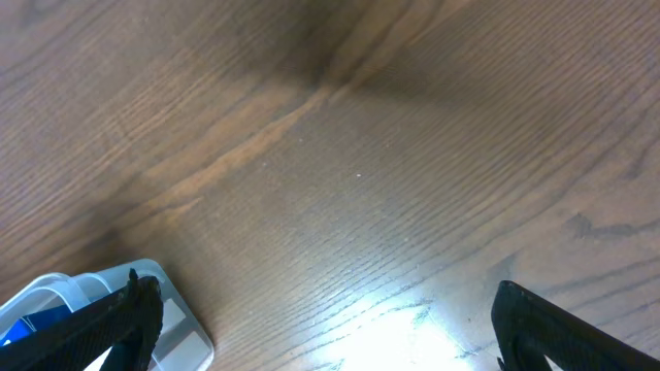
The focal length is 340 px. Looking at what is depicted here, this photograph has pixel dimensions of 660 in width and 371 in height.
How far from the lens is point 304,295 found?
0.283 metres

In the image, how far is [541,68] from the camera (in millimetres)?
251

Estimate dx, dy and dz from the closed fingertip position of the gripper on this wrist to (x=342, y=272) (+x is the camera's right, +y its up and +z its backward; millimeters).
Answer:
(13, -39, -183)

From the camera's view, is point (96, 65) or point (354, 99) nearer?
point (354, 99)

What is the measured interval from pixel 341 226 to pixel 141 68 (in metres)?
0.228

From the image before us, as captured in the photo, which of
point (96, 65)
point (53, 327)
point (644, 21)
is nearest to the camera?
point (53, 327)

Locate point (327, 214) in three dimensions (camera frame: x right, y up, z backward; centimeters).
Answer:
(0.0, -2.6, -27.8)

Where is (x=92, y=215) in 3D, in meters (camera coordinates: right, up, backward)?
(-0.220, -0.030, -0.310)

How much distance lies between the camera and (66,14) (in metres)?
0.309

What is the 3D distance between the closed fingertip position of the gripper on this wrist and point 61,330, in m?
0.060

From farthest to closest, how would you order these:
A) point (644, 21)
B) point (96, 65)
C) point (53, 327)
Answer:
point (96, 65) > point (644, 21) > point (53, 327)

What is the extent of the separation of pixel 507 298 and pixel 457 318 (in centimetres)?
20.1

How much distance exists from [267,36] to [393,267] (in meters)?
0.219

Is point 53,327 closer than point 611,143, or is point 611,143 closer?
point 53,327

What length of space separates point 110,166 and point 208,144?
0.099 m

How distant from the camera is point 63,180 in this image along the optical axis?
1.030ft

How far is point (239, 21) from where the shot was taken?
0.935 ft

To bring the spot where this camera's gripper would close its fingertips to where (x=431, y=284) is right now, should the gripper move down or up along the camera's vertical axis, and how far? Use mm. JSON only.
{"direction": "down", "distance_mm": 46}

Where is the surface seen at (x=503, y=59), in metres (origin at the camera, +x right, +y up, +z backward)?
(0.136, 0.096, -0.255)

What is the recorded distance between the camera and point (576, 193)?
0.821 ft

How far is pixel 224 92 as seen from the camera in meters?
0.289

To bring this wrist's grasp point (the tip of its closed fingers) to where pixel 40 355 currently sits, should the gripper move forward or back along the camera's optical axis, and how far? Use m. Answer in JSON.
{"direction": "back", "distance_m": 0.038}

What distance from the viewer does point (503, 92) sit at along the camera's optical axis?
25.6 centimetres

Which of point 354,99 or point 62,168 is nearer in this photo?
point 354,99

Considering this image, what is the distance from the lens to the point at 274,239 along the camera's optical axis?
28.5cm

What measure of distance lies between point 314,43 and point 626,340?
1.087 feet

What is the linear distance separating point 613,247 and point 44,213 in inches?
19.29
